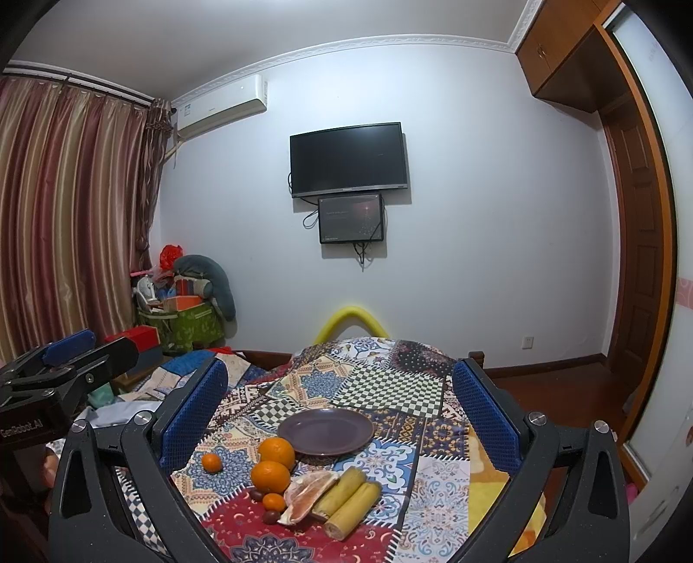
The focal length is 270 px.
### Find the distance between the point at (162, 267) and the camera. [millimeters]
Roughly 1898 millimeters.

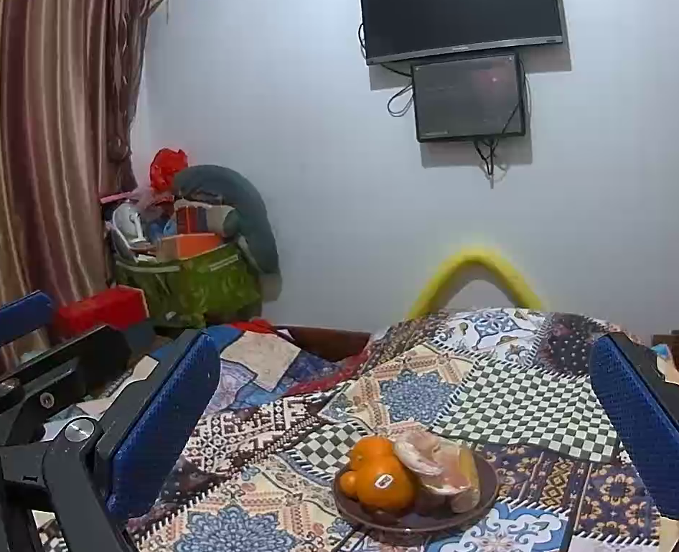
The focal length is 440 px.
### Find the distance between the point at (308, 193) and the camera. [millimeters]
Roughly 1865 millimeters.

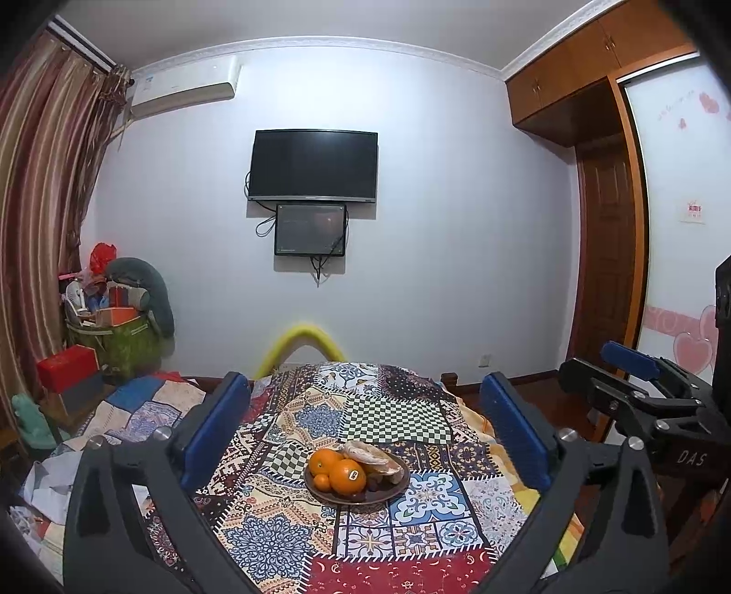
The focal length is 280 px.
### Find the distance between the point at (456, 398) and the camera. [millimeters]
Roughly 826 millimeters.

